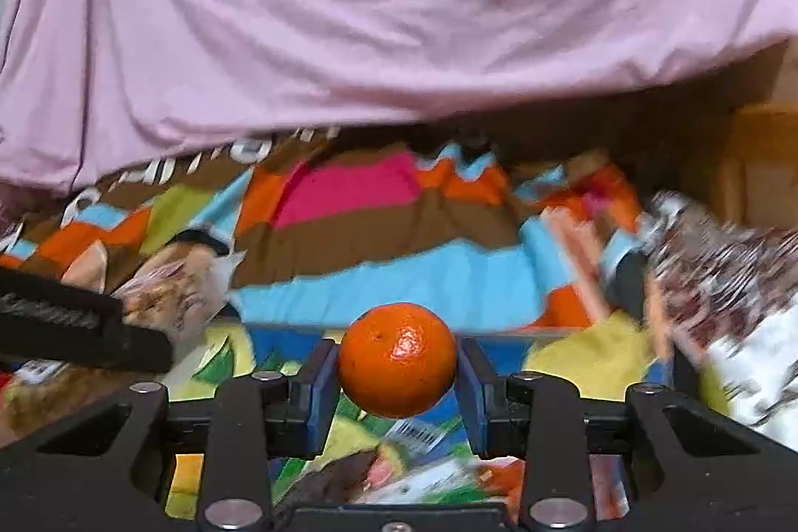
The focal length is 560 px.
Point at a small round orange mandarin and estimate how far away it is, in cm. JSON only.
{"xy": [397, 360], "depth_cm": 12.7}
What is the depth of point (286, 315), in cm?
45.4
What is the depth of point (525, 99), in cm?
55.0
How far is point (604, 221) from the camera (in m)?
0.474
